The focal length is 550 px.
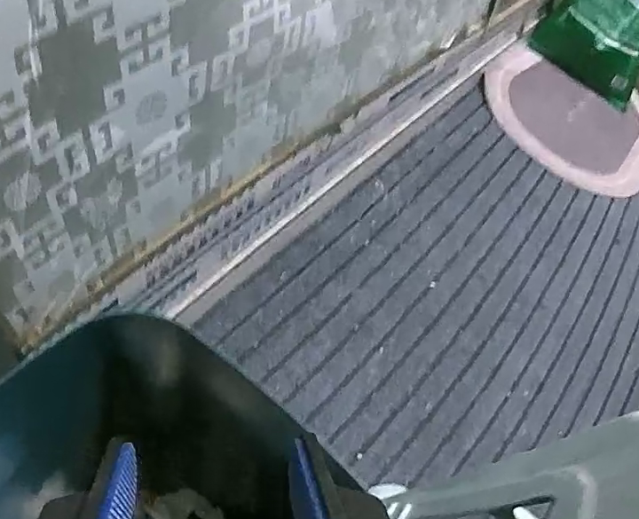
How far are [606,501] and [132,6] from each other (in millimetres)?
348

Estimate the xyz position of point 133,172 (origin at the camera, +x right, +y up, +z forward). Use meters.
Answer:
(-0.140, 0.068, 0.397)

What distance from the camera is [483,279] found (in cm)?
71.9

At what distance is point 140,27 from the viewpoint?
30.8cm

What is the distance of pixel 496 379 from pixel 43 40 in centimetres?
59.1

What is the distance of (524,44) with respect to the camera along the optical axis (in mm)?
1105

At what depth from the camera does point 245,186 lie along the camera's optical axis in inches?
21.83

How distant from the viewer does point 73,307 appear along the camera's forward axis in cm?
43.3

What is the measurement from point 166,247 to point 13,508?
27.3 cm

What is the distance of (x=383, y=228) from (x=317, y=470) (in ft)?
2.117

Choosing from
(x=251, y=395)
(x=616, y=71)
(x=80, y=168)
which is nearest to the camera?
(x=251, y=395)

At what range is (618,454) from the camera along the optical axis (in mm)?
190

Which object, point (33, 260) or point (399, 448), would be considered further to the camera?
point (399, 448)

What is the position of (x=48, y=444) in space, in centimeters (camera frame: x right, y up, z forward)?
(-18.1, -12.6, 32.2)

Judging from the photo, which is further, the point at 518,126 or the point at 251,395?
the point at 518,126

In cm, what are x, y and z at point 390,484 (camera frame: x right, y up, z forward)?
(8.2, -23.2, 53.6)

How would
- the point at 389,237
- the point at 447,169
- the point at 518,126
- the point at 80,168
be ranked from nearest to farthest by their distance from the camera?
the point at 80,168, the point at 389,237, the point at 447,169, the point at 518,126

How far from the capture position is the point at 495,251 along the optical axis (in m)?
0.752

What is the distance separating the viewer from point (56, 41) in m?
0.261

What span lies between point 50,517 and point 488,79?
1.056m

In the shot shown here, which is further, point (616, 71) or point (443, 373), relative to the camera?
point (616, 71)

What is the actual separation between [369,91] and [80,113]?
44.0 centimetres

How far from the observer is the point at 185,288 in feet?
1.814
